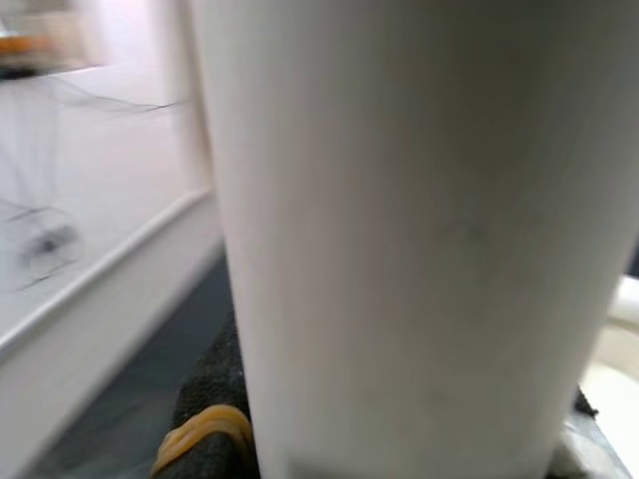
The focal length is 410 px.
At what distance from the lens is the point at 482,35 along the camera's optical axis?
3.6 cm

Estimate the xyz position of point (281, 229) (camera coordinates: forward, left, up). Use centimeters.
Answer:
(4.8, 0.4, 0.1)

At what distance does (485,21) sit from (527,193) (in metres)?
0.017

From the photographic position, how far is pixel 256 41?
0.042m

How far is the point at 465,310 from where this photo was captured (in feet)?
0.148

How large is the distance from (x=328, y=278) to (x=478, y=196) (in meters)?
0.019

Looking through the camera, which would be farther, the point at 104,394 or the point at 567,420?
the point at 104,394

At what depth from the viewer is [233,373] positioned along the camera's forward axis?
66mm

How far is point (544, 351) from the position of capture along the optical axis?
5.0 centimetres

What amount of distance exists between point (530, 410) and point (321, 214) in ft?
0.132

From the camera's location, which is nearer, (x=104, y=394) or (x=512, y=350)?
(x=512, y=350)

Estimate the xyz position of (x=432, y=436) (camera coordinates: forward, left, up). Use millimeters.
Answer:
(54, -16, -28)

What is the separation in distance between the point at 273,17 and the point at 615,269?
0.053 metres

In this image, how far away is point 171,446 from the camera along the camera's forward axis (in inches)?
2.40

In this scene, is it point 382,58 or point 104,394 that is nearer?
point 382,58

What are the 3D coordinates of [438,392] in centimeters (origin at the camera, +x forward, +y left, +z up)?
(5.1, -1.6, -2.0)

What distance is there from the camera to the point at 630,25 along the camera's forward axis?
0.037m

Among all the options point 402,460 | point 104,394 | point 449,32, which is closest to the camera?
point 449,32

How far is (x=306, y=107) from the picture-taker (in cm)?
4.1

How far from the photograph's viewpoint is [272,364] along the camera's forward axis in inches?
2.27

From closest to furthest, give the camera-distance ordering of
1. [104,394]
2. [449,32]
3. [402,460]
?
1. [449,32]
2. [402,460]
3. [104,394]

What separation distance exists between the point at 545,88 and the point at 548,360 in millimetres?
34

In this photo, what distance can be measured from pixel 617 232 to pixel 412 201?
0.088 feet
